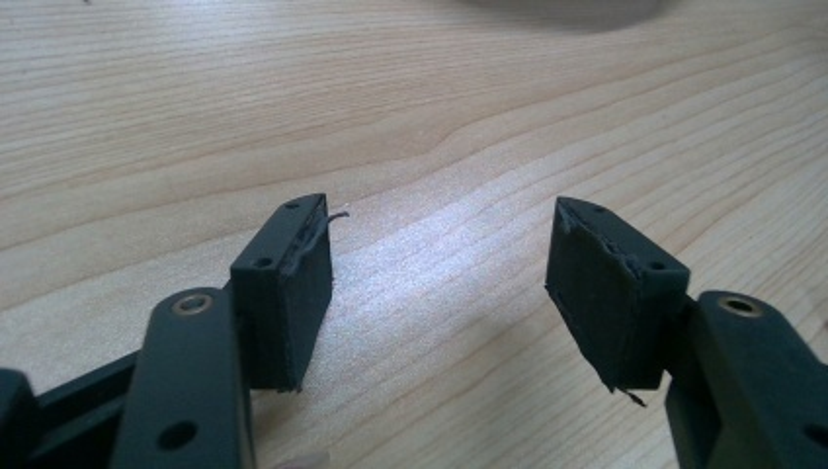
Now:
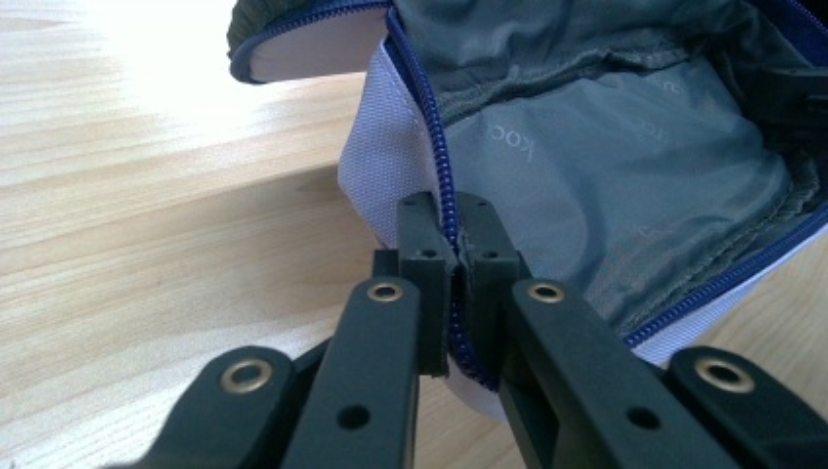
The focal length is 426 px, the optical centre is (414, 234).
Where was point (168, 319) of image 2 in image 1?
out of view
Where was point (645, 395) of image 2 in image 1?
on the gripper
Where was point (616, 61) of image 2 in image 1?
out of view
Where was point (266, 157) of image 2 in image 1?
out of view
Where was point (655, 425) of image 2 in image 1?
on the gripper
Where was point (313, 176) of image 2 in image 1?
out of view
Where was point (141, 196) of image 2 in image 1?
out of view
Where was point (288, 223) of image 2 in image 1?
out of view
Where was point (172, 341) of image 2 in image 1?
out of view
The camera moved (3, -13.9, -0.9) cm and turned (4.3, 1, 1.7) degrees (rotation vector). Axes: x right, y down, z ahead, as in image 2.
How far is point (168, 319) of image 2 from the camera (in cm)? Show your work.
Match in image 1: out of view, so can't triangulate
Depth ≈ 18.3 cm
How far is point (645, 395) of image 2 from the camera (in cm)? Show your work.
Match in image 1: it moves with the camera, so can't triangulate
Depth ≈ 5.3 cm
